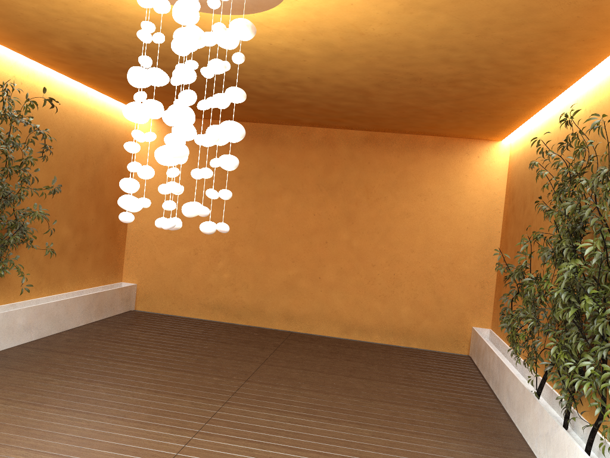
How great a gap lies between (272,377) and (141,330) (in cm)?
228

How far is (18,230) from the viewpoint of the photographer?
5.36 meters

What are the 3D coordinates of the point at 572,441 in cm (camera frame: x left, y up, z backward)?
(-170, -135, -336)

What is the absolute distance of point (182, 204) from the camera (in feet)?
26.3

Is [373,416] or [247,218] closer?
[373,416]

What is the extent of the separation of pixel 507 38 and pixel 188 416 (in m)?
3.63

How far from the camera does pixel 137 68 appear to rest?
2786 mm

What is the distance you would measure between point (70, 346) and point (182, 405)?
206cm

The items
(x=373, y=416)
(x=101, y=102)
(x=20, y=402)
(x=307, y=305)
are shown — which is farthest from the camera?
(x=307, y=305)

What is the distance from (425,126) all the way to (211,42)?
4369 millimetres

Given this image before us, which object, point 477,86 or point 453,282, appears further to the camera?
point 453,282

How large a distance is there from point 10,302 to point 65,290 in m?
0.99

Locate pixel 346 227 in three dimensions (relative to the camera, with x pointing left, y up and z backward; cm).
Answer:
(-61, 2, -763)

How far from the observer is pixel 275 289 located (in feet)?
25.6

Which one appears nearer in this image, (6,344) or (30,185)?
(6,344)

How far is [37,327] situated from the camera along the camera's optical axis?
19.2 ft

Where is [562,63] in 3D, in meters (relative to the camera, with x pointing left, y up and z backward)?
(-1.94, 1.25, -4.00)

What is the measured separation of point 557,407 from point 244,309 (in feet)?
15.1

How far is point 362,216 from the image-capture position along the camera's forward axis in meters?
7.60

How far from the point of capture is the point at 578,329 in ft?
11.0

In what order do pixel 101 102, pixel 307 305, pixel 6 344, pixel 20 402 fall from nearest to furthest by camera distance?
pixel 20 402 < pixel 6 344 < pixel 101 102 < pixel 307 305

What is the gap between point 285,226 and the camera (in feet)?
25.5

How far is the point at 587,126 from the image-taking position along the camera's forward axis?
440cm
